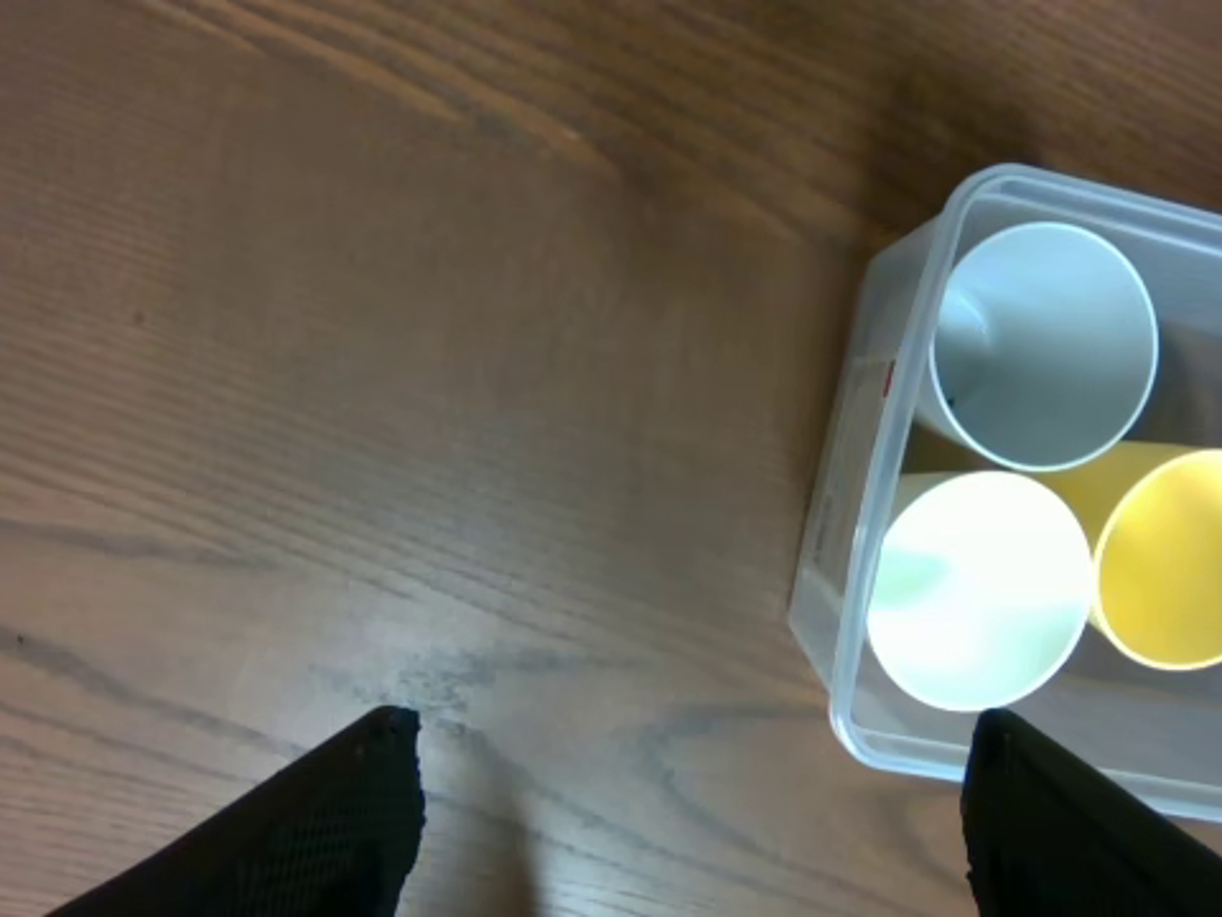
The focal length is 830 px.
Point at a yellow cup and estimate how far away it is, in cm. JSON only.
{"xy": [1187, 510], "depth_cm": 28.0}
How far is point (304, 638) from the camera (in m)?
0.32
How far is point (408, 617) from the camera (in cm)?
32.4
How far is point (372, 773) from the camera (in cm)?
8.2
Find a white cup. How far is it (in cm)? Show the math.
Location: (983, 584)
Endpoints: (954, 708), (1012, 474)
Apparent size = √((1012 - 954)² + (708 - 474)²) = 241 px
True size ≈ 7.7 cm
Depth = focal length × true size / apparent size = 830 × 7.7 / 241 = 26.5 cm
